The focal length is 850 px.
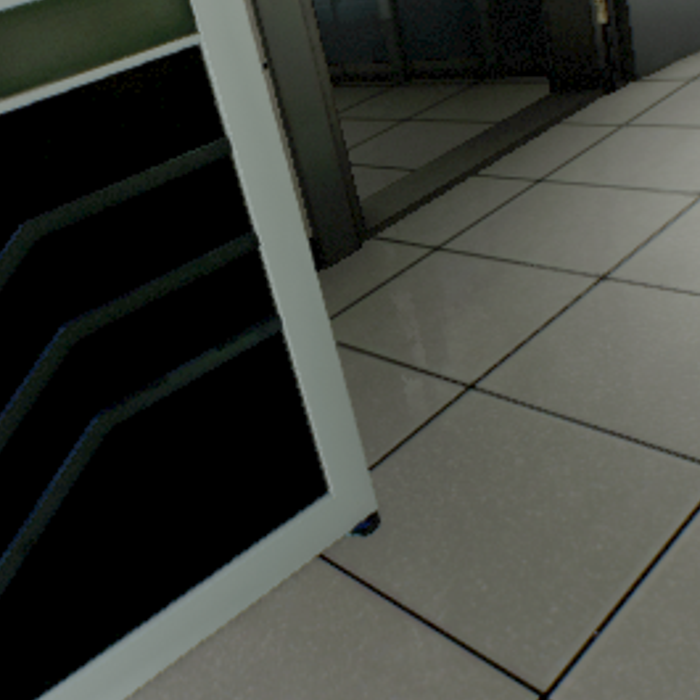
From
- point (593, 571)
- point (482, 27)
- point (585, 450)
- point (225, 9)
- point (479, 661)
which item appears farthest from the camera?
point (482, 27)

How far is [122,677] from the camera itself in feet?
4.11

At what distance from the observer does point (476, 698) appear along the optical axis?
1.18 metres

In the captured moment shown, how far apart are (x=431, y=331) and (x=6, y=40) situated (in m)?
1.27

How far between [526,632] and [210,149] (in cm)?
78

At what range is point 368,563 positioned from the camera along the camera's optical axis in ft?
4.64

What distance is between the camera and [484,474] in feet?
5.05

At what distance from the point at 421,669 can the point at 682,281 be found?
44.3 inches

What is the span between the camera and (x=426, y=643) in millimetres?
1264

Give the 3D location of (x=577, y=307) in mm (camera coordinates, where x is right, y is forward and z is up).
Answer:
(496, 1948, 110)

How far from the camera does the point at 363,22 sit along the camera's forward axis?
4.27m

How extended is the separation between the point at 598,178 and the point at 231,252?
1697mm

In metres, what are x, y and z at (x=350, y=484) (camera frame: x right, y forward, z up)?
(-0.01, 1.44, -0.21)

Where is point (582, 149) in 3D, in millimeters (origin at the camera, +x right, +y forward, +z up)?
(756, 2804, 679)

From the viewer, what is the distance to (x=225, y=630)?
4.45 feet

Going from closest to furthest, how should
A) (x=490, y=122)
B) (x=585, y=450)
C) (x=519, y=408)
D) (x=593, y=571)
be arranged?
(x=593, y=571)
(x=585, y=450)
(x=519, y=408)
(x=490, y=122)

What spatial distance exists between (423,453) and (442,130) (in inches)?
80.3

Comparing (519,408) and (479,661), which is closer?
(479,661)

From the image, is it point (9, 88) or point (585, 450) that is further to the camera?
point (585, 450)

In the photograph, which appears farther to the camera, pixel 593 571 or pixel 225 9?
pixel 593 571

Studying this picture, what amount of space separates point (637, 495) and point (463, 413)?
37 centimetres

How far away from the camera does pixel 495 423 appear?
5.42 ft

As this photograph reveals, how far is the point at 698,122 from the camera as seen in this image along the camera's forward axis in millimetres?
2774
